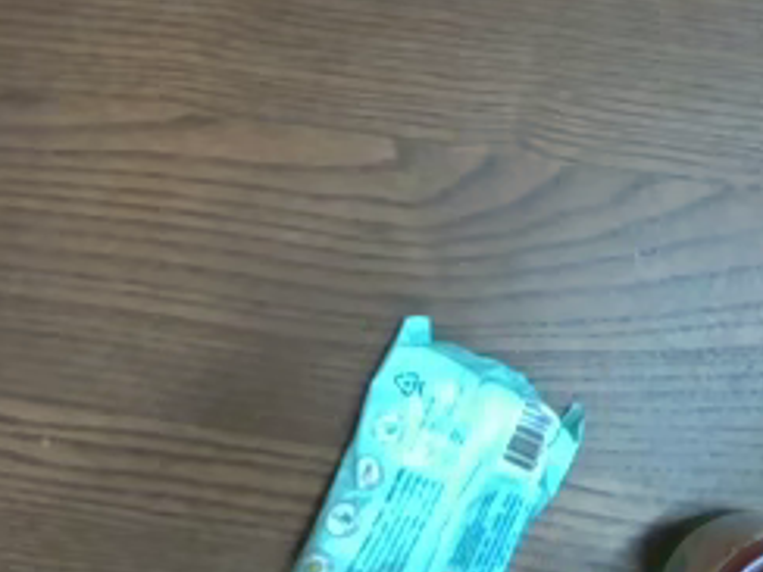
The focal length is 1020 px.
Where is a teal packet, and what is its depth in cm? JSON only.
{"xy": [464, 448], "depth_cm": 36.6}
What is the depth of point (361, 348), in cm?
39.3
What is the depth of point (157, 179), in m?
0.404
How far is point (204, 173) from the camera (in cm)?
40.5
